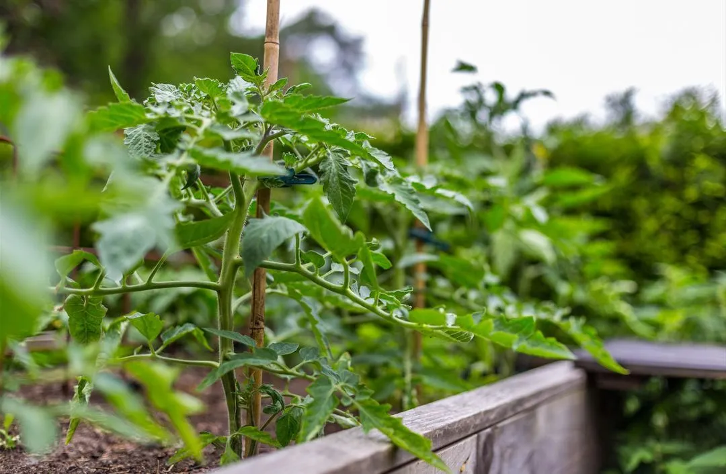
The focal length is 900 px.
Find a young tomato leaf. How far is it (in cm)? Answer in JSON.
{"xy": [169, 400], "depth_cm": 61.1}
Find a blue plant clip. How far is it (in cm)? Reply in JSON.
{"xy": [288, 179], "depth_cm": 87.8}
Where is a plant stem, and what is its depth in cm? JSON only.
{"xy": [226, 306], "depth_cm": 87.2}
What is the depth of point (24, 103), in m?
0.60
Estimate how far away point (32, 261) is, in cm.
54.2
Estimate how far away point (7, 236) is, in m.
0.54
